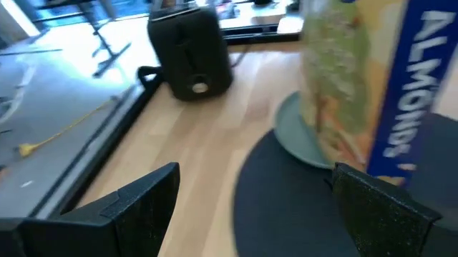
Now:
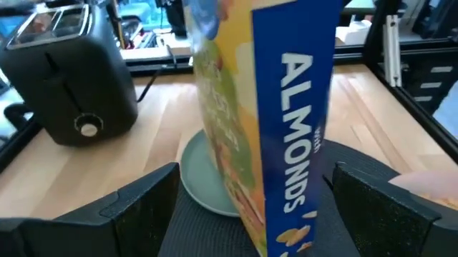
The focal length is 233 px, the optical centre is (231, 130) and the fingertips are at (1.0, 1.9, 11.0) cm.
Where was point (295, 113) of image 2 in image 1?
[421, 65]
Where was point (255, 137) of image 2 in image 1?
[379, 84]
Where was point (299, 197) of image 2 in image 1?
[403, 145]
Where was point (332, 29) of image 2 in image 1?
out of view
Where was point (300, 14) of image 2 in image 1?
out of view
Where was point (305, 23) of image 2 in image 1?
out of view
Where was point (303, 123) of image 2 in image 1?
[428, 75]
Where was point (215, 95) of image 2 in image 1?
[336, 52]
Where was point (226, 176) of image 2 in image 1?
[325, 129]
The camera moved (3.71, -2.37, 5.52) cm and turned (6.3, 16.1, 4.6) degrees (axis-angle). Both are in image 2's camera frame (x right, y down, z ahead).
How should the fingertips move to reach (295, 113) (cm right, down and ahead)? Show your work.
Same point in image 1: (421, 65)
Lens distortion: small, but the parallax is too slight for a reliable depth
Estimated depth ≈ 12.9 cm
Right of the camera = (x − centre x) × depth ÷ focal length = (295 − 231) × 12.9 ÷ 233 = 3.5 cm
Down from the camera = (y − centre y) × depth ÷ focal length = (113 − 130) × 12.9 ÷ 233 = -0.9 cm
From the fingertips = (right, down, depth) − fingertips = (3.5, -0.9, 12.9) − (1.0, 1.9, 11.0) = (2.5, -2.8, 1.9) cm
Between the fingers? no
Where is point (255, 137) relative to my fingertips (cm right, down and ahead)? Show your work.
Same point in image 1: (379, 84)
Lens distortion: too large to triangulate
Estimated depth ≈ 13.7 cm
Right of the camera = (x − centre x) × depth ÷ focal length = (255 − 231) × 13.7 ÷ 233 = 1.4 cm
Down from the camera = (y − centre y) × depth ÷ focal length = (137 − 130) × 13.7 ÷ 233 = 0.4 cm
From the fingertips = (right, down, depth) − fingertips = (1.4, 0.4, 13.7) − (1.0, 1.9, 11.0) = (0.4, -1.5, 2.7) cm
Between the fingers? no
